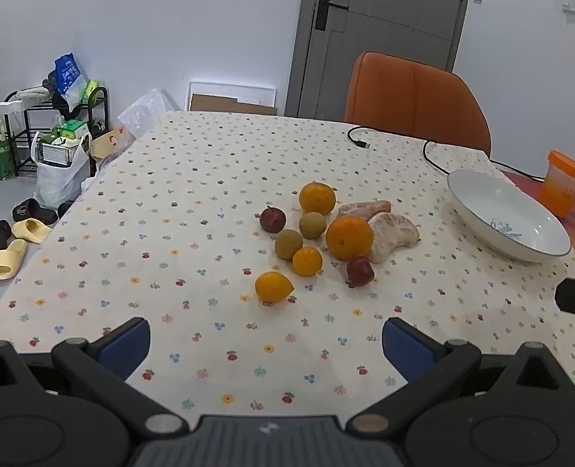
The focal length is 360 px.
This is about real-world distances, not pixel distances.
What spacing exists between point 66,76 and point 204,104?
0.767m

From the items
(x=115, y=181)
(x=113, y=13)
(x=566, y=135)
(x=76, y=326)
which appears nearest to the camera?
(x=76, y=326)

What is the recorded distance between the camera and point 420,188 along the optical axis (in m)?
0.492

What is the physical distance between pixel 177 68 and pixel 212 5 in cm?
38.2

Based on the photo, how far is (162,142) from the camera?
49.7 centimetres

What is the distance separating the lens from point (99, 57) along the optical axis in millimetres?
1561

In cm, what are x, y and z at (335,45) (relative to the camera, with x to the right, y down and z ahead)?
(25.6, -96.1, 162.9)

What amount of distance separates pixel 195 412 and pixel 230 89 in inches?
69.81

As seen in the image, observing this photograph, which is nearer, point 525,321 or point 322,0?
point 525,321

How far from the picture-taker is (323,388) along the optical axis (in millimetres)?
214

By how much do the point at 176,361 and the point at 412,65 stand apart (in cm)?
92.6

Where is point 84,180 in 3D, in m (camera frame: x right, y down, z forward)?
(-1.048, -0.282, 1.611)

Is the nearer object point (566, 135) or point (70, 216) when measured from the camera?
point (70, 216)

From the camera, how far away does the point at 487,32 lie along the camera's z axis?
132.8 cm

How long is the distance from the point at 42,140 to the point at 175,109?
722 millimetres

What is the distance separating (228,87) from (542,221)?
162.9 centimetres

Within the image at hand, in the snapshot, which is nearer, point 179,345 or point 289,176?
point 179,345

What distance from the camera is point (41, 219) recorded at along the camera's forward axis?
1.425m

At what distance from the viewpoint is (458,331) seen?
0.881 ft

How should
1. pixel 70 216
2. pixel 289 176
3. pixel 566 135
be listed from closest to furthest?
pixel 70 216, pixel 289 176, pixel 566 135

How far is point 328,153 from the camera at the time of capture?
1.783 ft

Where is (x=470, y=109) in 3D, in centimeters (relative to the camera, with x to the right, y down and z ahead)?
(51.4, -34.5, 85.1)

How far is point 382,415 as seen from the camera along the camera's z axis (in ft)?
0.208
